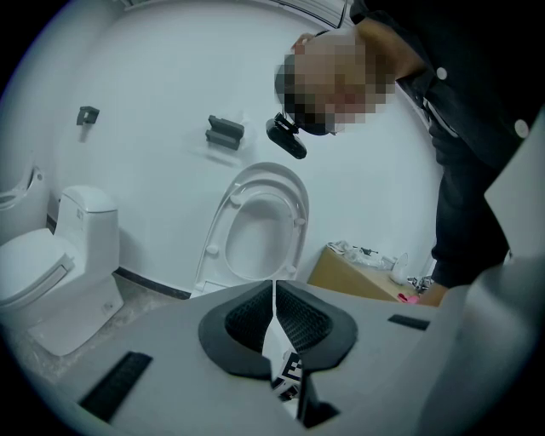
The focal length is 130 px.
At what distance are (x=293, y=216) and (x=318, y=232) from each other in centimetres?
46.3

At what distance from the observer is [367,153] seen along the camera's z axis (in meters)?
0.805

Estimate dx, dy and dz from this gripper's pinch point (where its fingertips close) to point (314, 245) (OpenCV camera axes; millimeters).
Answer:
(304, 162, 798)

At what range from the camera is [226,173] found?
2.189ft

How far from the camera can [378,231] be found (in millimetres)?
1028

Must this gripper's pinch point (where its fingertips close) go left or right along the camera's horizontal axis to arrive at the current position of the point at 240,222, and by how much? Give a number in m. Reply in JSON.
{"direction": "left", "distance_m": 0.130}

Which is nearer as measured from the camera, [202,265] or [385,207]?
[202,265]

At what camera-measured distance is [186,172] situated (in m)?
0.617

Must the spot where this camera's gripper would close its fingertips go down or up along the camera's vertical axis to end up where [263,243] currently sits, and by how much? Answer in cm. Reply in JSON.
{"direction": "down", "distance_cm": 6.1}

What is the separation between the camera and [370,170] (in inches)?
33.35

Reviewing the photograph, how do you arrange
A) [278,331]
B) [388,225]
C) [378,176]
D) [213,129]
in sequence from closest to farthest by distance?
[278,331]
[213,129]
[378,176]
[388,225]

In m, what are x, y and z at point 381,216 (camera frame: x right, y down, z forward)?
(1.035, 0.002, 0.997)

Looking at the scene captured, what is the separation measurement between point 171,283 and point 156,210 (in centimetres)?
54.5

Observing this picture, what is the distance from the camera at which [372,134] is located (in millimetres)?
773

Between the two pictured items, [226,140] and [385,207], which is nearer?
[226,140]

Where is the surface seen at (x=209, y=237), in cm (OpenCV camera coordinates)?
(-21.9, 7.2, 41.6)

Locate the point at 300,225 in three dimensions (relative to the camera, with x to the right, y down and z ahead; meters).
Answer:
(0.115, 0.036, 0.520)

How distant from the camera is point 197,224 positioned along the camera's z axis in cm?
69.6

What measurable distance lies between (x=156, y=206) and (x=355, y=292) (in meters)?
1.248

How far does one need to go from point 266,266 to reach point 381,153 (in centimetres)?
124.7

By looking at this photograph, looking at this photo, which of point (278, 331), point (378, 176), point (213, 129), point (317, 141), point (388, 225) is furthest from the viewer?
point (388, 225)

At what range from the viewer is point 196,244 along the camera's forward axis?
0.720 meters

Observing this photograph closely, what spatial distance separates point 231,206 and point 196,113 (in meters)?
0.600

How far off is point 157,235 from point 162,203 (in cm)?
21.0

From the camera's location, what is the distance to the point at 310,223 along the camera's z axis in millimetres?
853

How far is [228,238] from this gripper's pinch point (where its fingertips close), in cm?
39.4

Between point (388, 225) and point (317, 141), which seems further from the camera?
point (388, 225)
